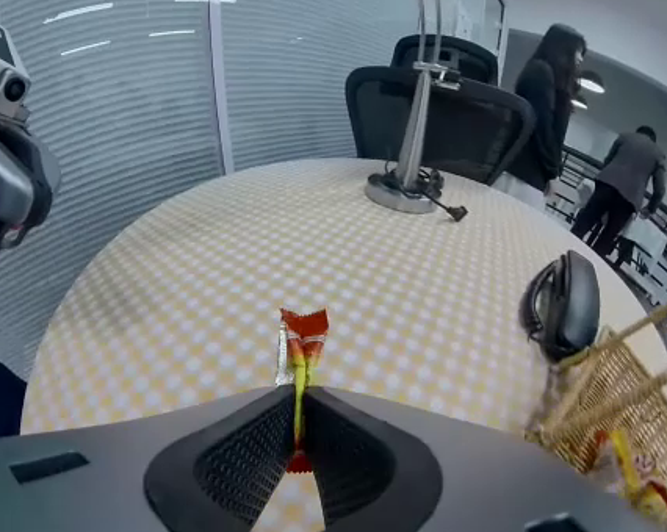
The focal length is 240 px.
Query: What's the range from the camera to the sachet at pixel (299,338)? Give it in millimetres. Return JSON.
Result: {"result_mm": 127}
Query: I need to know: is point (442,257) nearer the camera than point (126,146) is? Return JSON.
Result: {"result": true}
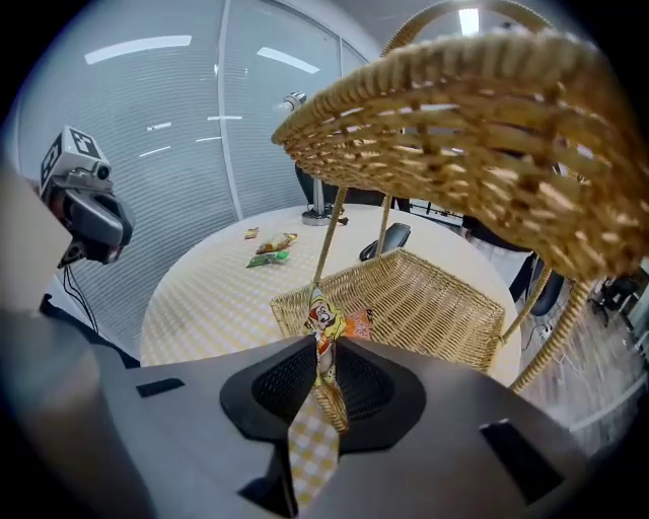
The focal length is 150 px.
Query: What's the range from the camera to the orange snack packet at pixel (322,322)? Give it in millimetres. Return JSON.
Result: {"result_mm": 118}
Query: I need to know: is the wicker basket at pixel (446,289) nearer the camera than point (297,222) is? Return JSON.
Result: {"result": true}
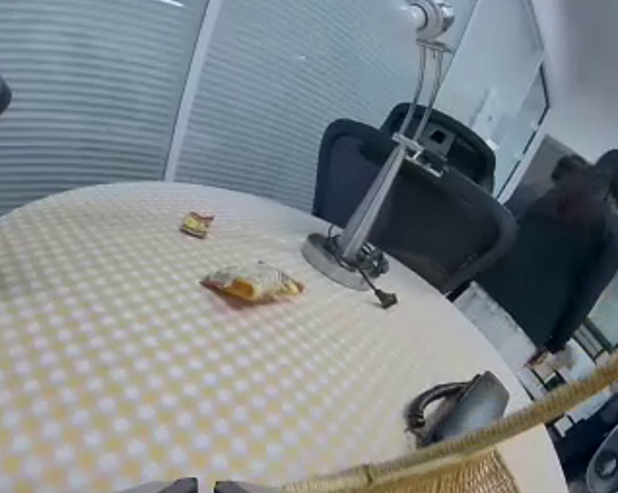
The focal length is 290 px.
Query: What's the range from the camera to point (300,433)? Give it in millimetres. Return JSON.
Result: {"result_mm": 211}
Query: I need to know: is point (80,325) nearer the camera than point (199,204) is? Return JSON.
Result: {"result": true}
